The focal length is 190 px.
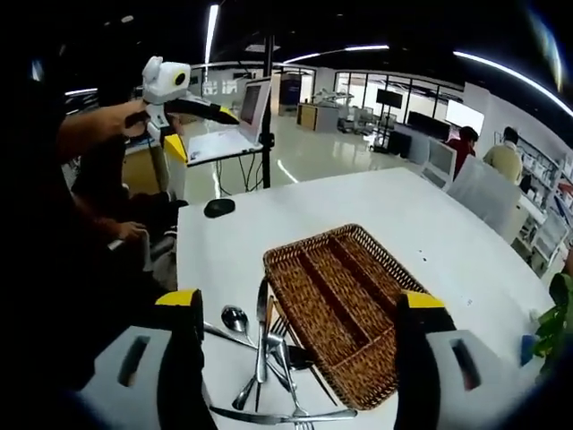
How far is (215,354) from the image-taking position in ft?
0.762

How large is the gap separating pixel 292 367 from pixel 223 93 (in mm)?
6529

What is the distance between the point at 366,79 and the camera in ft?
15.611

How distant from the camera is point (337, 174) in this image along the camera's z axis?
2815mm

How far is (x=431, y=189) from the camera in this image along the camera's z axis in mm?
812

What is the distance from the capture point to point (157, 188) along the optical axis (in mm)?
1648

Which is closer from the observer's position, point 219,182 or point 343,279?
point 343,279

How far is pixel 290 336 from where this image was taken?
27.9 centimetres

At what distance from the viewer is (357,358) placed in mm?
236

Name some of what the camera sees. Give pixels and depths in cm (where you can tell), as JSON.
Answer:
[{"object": "white counter", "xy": [421, 210], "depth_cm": 63.2}, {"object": "brown woven wicker tray", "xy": [345, 305]}]

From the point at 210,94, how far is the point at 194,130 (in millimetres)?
1684

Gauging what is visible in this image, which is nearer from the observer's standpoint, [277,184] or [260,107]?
[260,107]

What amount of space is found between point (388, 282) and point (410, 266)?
103mm

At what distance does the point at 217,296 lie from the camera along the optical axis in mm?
331

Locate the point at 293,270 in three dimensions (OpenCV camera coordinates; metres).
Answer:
(-0.007, 0.133, 0.400)

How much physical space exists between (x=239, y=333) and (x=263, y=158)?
713mm

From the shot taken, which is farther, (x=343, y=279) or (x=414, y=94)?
(x=414, y=94)

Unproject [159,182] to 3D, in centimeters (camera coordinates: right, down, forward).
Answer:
(-150.2, -29.6, 167.6)
